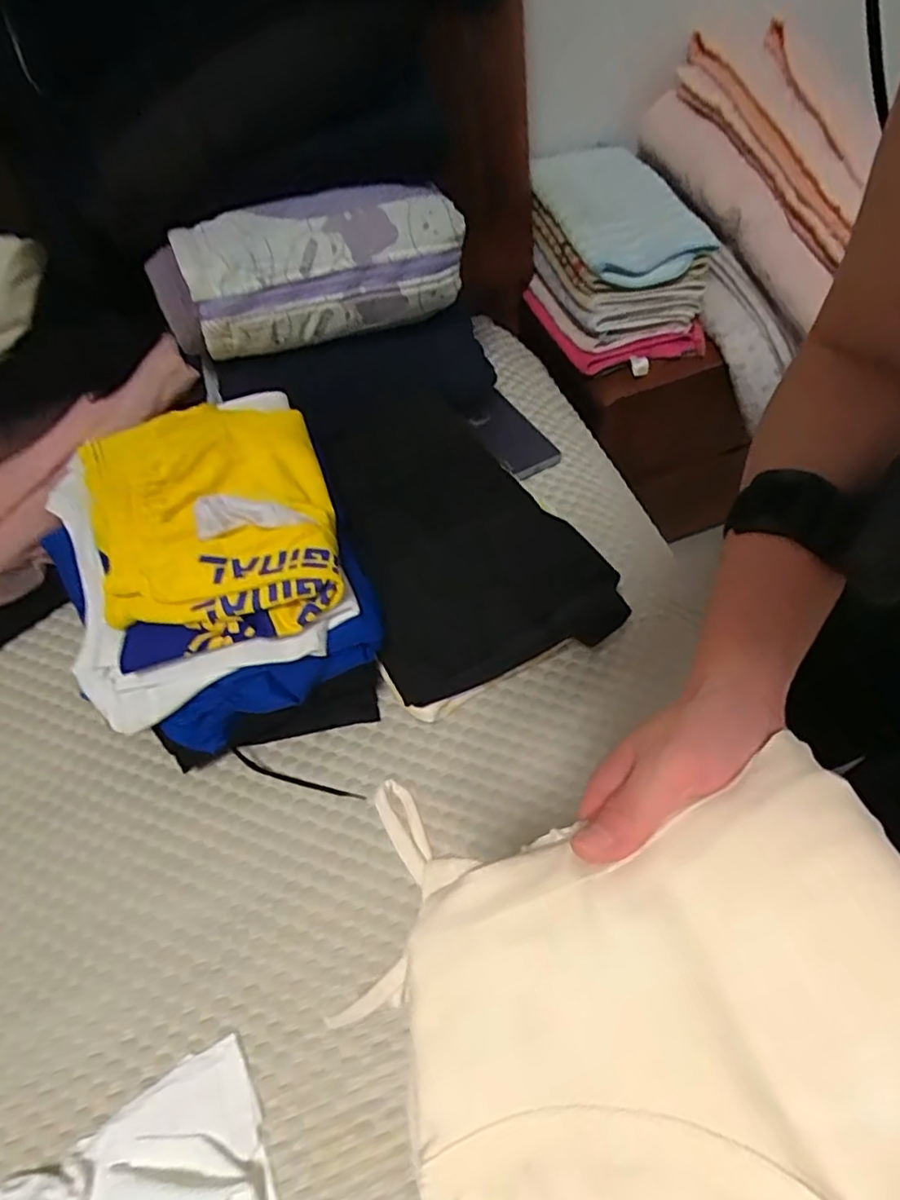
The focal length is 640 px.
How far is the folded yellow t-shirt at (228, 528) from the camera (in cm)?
58.6
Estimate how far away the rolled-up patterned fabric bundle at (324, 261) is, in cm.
64.2
